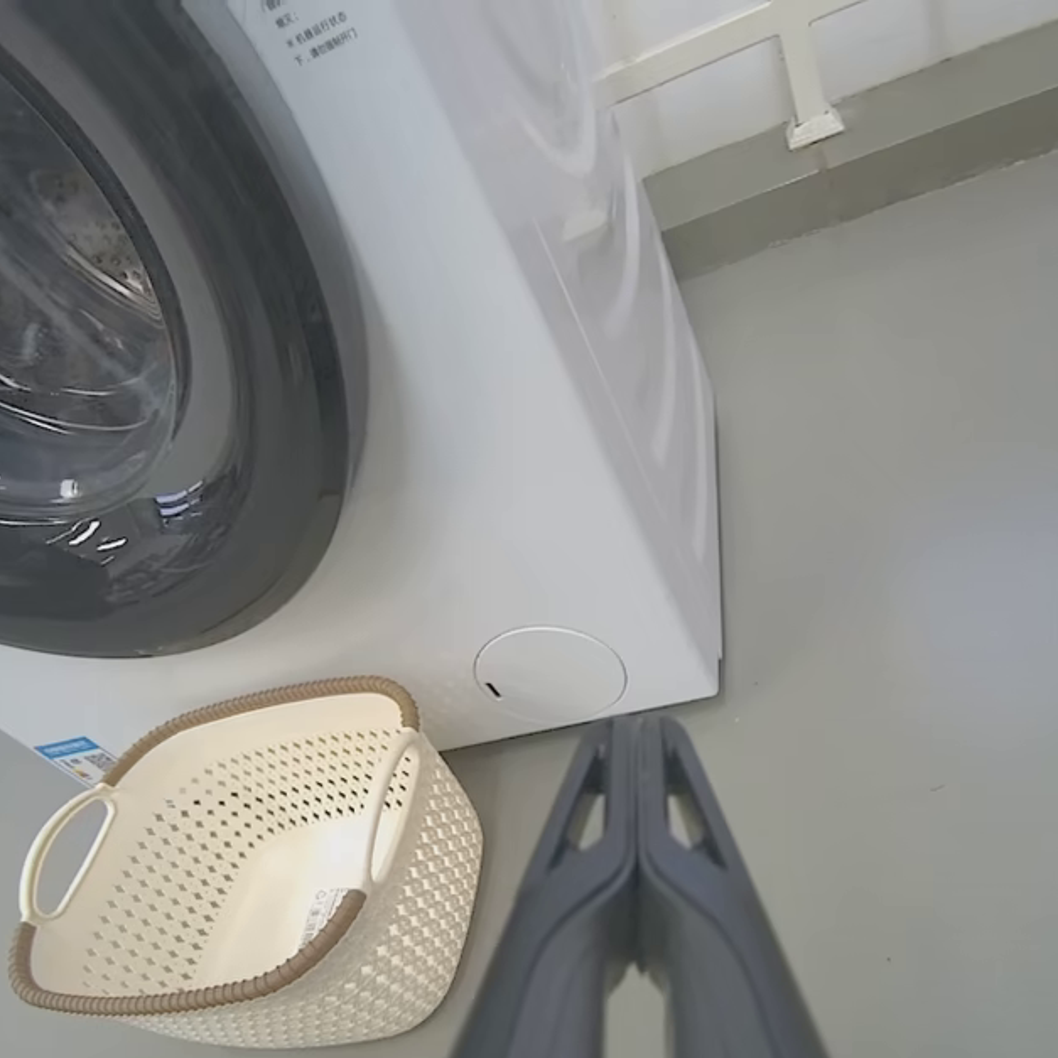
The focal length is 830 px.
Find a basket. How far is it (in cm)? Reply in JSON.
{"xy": [260, 917], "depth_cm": 63.8}
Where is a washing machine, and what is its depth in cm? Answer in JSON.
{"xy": [117, 314], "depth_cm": 41.0}
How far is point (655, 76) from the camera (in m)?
1.00
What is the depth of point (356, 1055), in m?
0.52
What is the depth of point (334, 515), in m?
0.43
